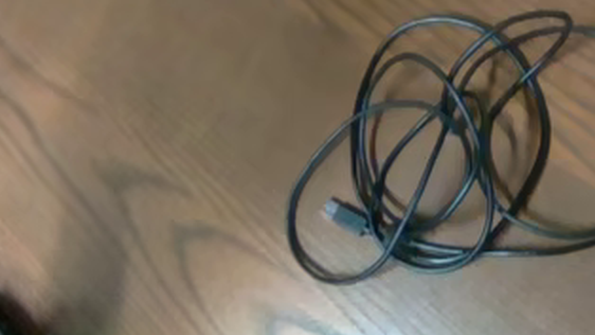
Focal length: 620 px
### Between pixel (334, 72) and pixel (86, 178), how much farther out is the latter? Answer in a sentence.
The depth of pixel (86, 178) minus the depth of pixel (334, 72) comes out to 0.093 metres.

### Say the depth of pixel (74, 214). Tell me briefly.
In camera coordinates, pixel (74, 214) has a depth of 0.595 metres.

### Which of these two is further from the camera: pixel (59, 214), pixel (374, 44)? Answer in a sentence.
Between pixel (374, 44) and pixel (59, 214), the one that lies farther from the camera is pixel (59, 214).

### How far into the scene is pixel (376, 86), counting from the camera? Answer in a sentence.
Seen from the camera, pixel (376, 86) lies at a depth of 0.486 metres.

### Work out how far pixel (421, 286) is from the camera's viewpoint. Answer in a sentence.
From the viewpoint of this photo, pixel (421, 286) is 0.433 metres away.

